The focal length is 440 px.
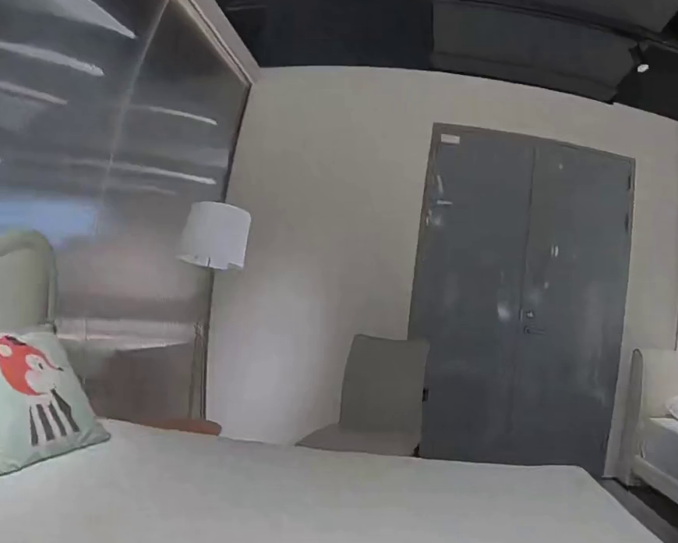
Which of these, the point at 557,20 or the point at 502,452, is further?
the point at 502,452

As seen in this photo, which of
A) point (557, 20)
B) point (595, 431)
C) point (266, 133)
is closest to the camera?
point (557, 20)

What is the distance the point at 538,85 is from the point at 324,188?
165.7cm

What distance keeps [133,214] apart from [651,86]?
11.749 feet

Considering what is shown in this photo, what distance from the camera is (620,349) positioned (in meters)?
2.50

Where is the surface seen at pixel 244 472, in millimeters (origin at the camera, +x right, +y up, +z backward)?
(-254, -466, -1011)

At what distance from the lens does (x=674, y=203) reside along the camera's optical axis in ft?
8.42

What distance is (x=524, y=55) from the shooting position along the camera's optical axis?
8.634 feet

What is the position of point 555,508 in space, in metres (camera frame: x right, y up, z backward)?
(0.462, -0.516, -0.790)

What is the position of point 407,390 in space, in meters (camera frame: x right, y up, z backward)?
(0.294, -0.516, -1.876)

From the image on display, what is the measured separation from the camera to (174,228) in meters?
2.63

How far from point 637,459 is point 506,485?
1943mm

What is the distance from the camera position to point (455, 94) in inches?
117.30

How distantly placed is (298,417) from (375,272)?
3.450 ft

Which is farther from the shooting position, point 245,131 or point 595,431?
point 245,131

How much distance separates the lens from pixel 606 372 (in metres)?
2.49

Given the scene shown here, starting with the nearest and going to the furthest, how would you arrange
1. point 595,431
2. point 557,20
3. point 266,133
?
point 557,20 → point 595,431 → point 266,133

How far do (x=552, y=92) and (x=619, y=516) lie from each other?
297.9cm

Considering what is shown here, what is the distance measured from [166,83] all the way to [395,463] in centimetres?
230.8

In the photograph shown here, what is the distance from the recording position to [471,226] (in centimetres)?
281.3

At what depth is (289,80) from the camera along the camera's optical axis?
3.25 metres

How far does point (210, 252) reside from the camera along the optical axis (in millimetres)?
2302
